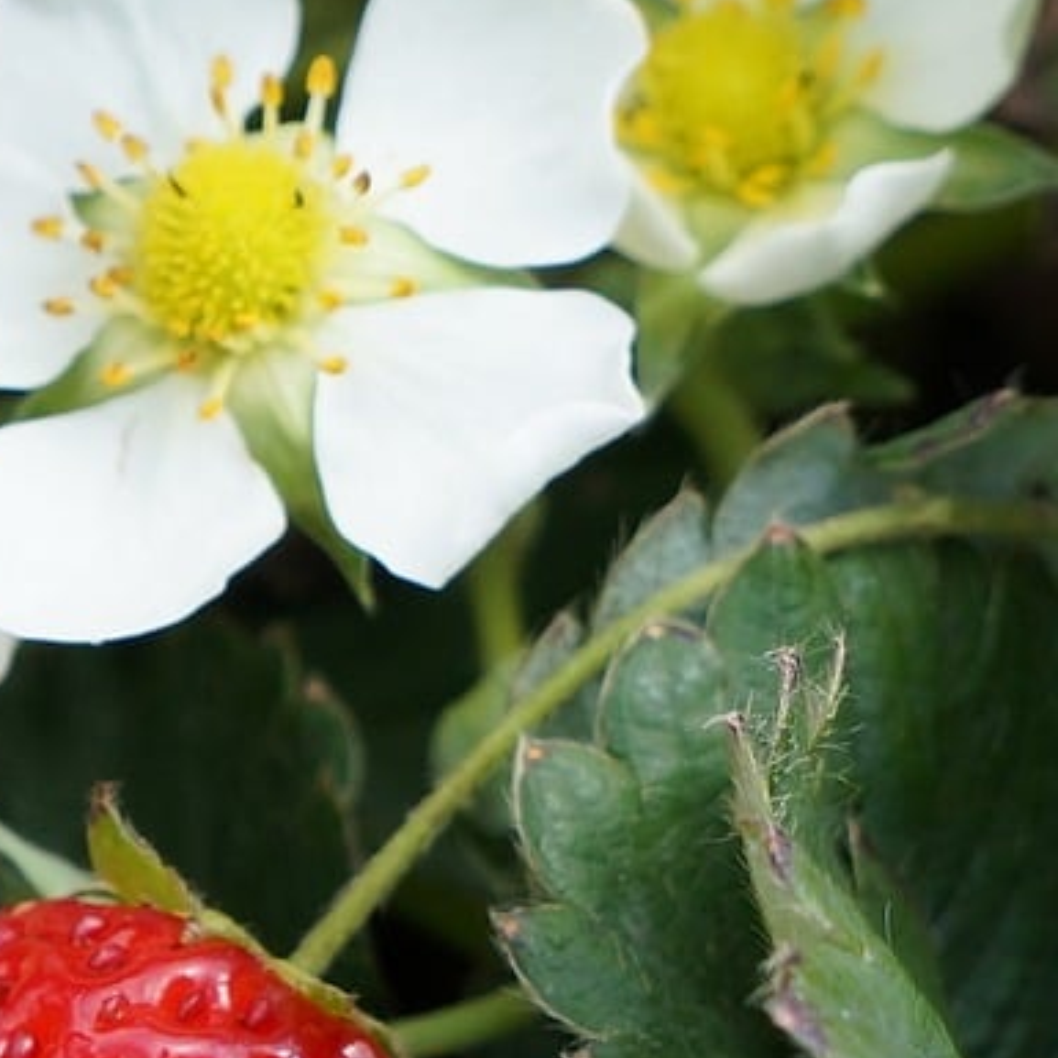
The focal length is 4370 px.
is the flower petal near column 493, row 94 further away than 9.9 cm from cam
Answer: yes
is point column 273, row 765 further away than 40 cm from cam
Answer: no
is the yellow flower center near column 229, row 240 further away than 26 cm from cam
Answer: no
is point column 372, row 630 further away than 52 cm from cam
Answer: no
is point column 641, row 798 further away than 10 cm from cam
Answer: yes
